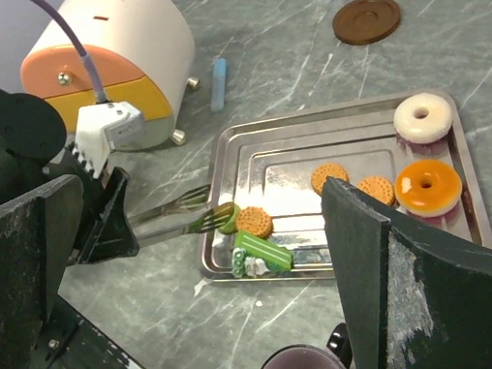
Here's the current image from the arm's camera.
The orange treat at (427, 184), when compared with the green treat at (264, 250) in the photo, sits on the right.
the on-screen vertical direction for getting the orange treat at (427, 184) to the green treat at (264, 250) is down
